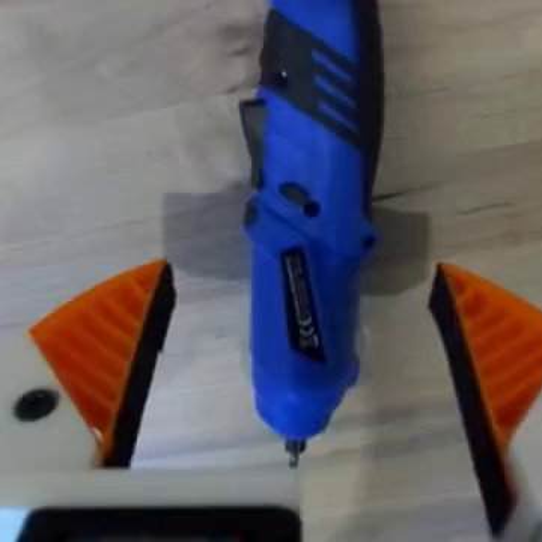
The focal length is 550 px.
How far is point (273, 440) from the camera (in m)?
0.299
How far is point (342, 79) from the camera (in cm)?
20.7
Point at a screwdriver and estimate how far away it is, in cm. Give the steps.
Pixel: (310, 240)
Edge pixels: (246, 228), (371, 228)
Apparent size = 371 - 246 = 125 px
True size: about 5.1 cm
Depth = focal length * true size / apparent size = 550 * 5.1 / 125 = 22.4 cm
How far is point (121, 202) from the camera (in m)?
0.261
